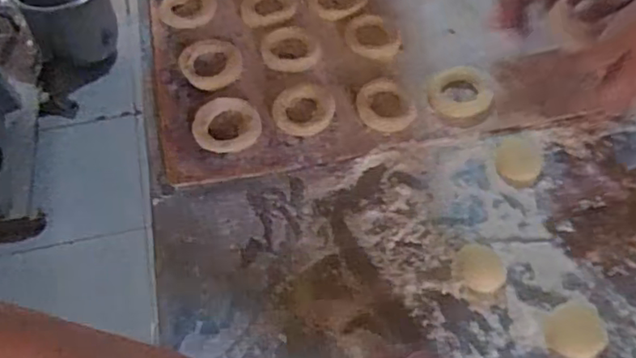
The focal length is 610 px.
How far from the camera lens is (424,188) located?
56.6cm

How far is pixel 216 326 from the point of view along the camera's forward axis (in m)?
0.484

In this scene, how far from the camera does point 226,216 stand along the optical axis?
548mm

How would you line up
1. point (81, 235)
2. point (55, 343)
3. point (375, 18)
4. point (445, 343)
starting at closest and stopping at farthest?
point (55, 343) < point (445, 343) < point (375, 18) < point (81, 235)

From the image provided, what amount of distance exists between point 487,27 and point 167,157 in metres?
0.347

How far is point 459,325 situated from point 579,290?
0.107m

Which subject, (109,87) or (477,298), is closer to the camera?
(477,298)

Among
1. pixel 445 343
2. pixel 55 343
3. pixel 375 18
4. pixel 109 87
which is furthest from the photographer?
pixel 109 87

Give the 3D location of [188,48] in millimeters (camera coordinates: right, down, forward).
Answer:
(-139, -140, 653)

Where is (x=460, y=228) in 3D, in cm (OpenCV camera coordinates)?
(12.6, 4.4, 53.8)

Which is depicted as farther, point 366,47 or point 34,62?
point 34,62

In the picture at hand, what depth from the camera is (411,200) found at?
0.559 meters

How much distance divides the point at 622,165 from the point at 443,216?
184mm

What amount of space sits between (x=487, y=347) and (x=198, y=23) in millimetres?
446

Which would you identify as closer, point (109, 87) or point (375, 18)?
point (375, 18)

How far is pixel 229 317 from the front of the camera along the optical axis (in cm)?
48.9

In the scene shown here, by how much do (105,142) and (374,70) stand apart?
4.438ft

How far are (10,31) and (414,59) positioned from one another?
1.834 meters

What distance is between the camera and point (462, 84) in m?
0.620

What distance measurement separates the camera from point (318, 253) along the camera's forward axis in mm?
527

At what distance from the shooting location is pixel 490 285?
1.663 ft

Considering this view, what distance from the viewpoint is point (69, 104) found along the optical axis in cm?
181.6

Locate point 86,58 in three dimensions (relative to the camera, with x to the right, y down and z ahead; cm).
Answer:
(-72.0, -37.3, 189.6)
